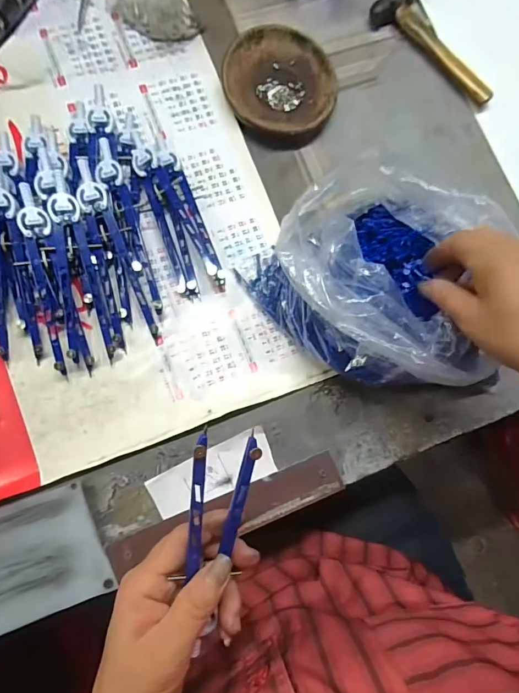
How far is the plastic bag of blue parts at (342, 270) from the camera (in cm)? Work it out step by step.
Edge pixels: (235, 274), (514, 228)
Physical size ≈ 23.8 cm
Apparent size = √((514 − 235)² + (274 − 228)²) = 283 px
Focal length ≈ 400 px
Distance = focal length × physical size ÷ apparent size = 400 × 23.8 ÷ 283 = 33.6 cm
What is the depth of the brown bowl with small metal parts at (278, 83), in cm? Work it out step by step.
Edge pixels: (278, 25), (279, 142)
Physical size ≈ 11.7 cm
Apparent size = √((279 − 278)² + (142 − 25)²) = 117 px
Distance = focal length × physical size ÷ apparent size = 400 × 11.7 ÷ 117 = 40.0 cm
